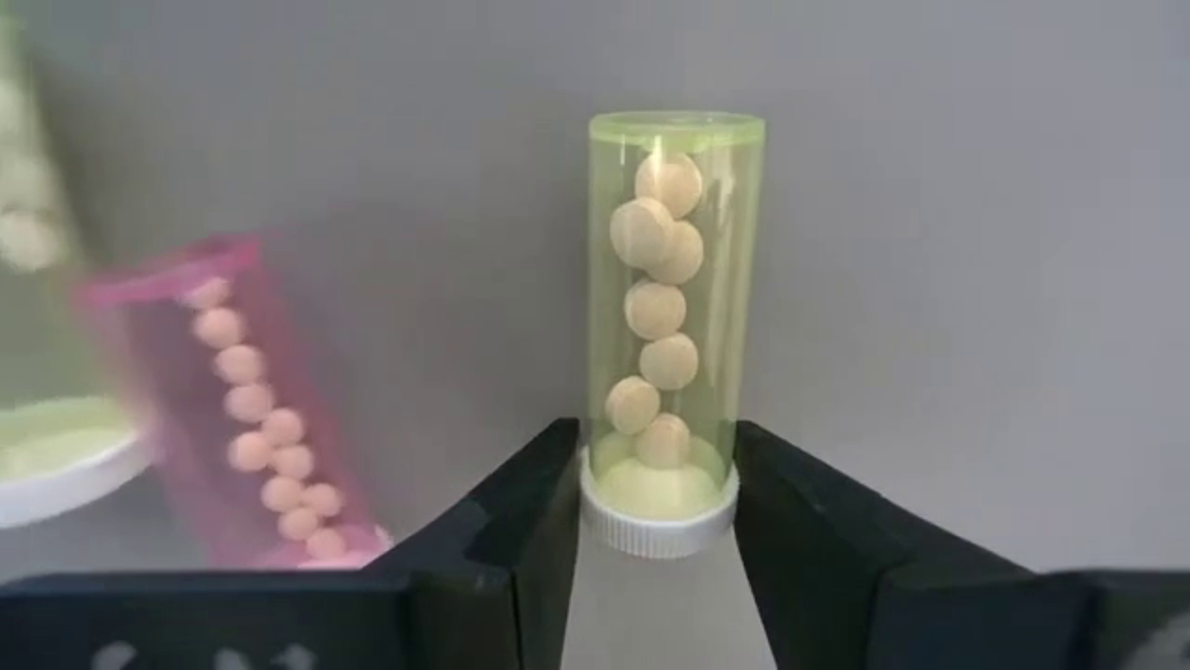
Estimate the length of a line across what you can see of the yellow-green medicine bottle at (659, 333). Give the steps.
Real span ≈ 2.1 cm
Endpoints: (589, 332), (742, 336)
Span in pixels = √((742 − 589)² + (336 − 332)²) = 153 px
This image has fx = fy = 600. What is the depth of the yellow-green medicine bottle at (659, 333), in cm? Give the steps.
Depth = focal length × real span / span in pixels = 600 × 2.1 / 153 = 8.2 cm
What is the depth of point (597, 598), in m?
0.129
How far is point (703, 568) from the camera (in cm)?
12.9
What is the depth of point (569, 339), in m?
0.103
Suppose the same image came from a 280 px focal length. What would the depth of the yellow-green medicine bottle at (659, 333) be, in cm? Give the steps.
Depth = focal length × real span / span in pixels = 280 × 2.1 / 153 = 3.8 cm
